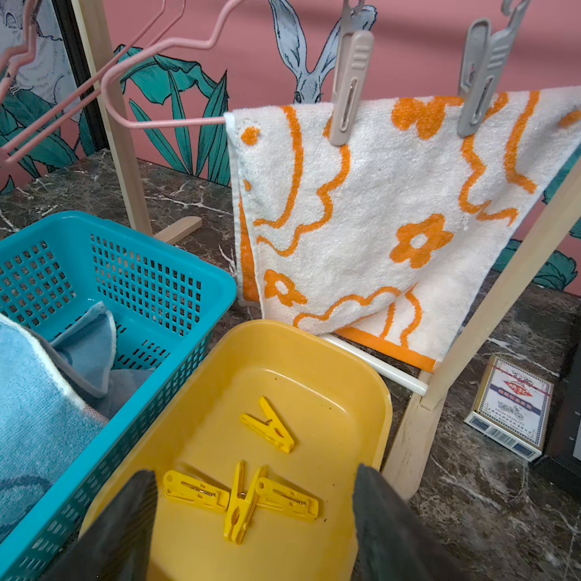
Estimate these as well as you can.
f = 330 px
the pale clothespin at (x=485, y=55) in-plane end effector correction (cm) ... 12.4 to the right, then 11.9 up
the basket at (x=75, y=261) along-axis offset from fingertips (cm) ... 32.3
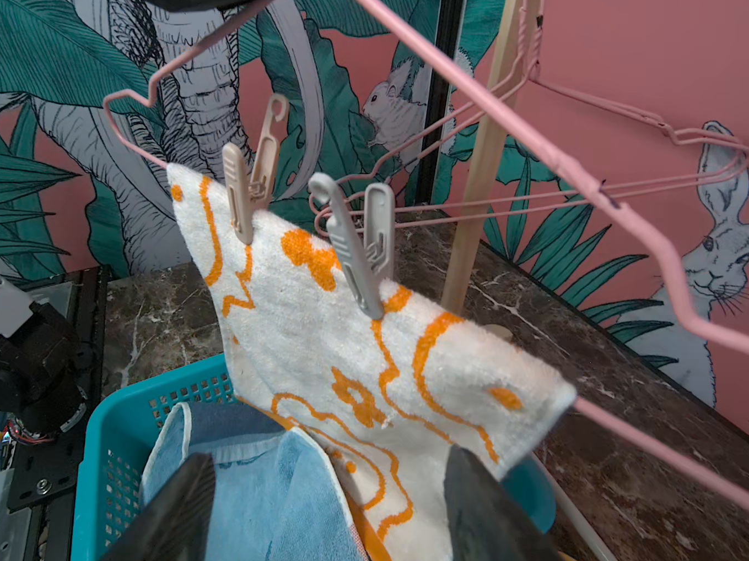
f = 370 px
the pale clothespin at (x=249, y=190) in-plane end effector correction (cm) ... 4.4 to the left, then 2.6 up
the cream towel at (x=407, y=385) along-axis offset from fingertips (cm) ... 7.5
